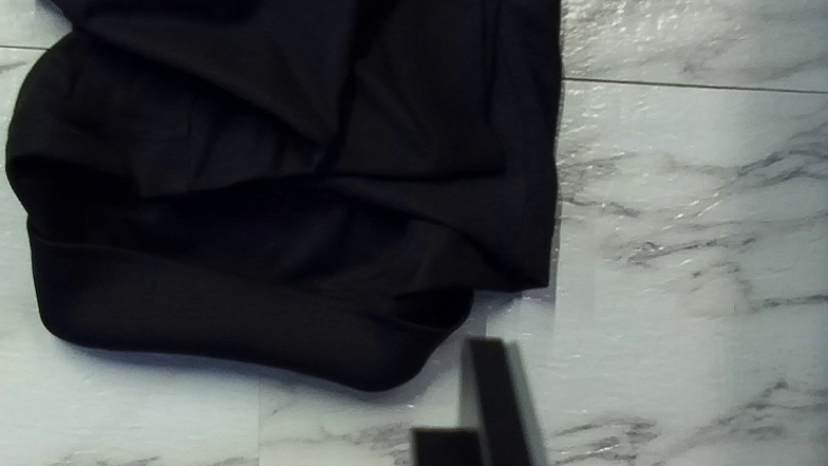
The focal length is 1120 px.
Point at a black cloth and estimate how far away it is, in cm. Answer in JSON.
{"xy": [286, 123], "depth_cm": 48.8}
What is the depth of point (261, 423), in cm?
53.5
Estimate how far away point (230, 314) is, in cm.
50.8
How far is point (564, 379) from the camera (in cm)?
56.6
